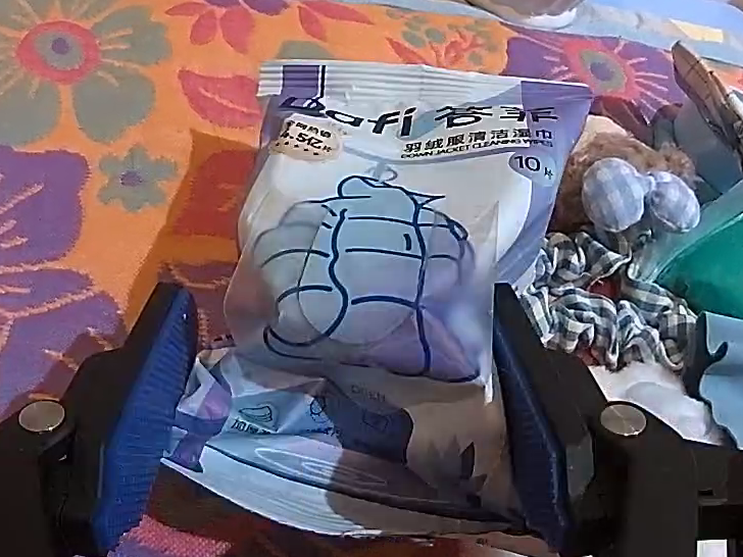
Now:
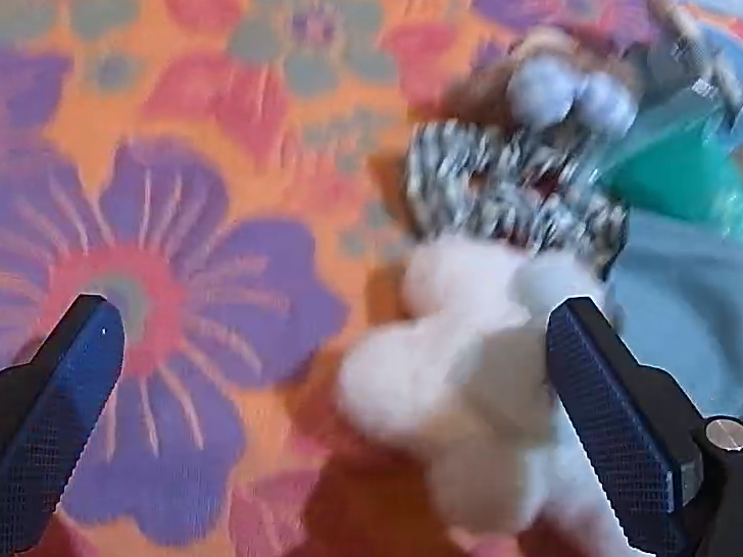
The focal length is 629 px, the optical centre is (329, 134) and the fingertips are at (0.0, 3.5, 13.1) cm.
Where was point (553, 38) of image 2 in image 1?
[608, 128]
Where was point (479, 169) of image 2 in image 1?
[549, 279]
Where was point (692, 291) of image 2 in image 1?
out of view
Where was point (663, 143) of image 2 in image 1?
[722, 234]
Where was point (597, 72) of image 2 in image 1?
[659, 167]
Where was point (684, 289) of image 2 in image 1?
out of view
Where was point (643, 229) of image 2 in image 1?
[725, 333]
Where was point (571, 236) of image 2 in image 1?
[646, 341]
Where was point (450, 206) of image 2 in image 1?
[536, 326]
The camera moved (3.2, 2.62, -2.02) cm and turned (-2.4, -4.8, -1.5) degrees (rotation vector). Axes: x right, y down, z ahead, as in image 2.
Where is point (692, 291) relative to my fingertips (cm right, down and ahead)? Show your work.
In image 1: out of view, so can't triangulate
Depth ≈ 13.7 cm
Right of the camera ≈ 9.2 cm
Down from the camera ≈ 4.0 cm
From the fingertips = (right, down, depth) - fingertips = (9.2, 4.0, 13.7) - (0.0, 3.5, 13.1) = (9.2, 0.5, 0.6) cm
Would the fingertips close on that exact spot? no
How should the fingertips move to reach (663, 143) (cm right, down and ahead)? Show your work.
In image 1: (722, 234)
Lens distortion: too large to triangulate
Depth ≈ 18.2 cm
Right of the camera ≈ 10.8 cm
Down from the camera ≈ 0.3 cm
From the fingertips = (right, down, depth) - fingertips = (10.8, 0.3, 18.2) - (0.0, 3.5, 13.1) = (10.8, -3.2, 5.1) cm
Would the fingertips close on that exact spot? no
